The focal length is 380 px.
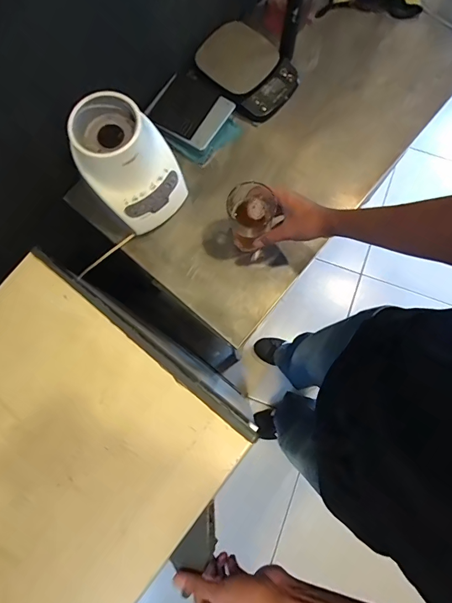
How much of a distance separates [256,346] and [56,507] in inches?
38.89

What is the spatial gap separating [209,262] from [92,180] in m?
0.251

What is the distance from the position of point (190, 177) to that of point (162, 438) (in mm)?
507

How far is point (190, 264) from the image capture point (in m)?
0.740

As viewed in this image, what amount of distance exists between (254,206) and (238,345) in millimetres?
247

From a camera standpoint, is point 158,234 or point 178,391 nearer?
point 178,391

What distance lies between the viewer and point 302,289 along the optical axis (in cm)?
163.5

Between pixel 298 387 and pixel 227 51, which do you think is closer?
pixel 227 51

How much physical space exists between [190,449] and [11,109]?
2.530 ft

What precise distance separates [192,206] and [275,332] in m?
1.016

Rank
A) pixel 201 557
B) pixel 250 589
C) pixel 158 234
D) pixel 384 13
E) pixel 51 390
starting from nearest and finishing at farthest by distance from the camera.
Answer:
1. pixel 250 589
2. pixel 201 557
3. pixel 51 390
4. pixel 158 234
5. pixel 384 13

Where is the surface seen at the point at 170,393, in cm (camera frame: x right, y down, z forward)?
(-7.9, 13.0, 54.3)

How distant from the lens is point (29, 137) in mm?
831

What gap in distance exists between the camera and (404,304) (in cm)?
150.3

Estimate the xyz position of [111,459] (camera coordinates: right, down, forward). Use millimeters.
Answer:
(-159, 221, 534)

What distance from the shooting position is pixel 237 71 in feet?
2.521

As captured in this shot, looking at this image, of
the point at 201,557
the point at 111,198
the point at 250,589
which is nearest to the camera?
the point at 250,589

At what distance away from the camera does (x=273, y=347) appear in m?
1.426

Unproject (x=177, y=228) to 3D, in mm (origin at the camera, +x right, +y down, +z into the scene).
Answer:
(-94, -141, 742)

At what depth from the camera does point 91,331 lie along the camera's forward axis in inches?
23.32

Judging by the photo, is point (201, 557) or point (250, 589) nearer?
point (250, 589)

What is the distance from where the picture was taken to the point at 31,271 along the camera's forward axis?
64.7 cm

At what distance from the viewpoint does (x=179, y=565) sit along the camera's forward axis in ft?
1.617
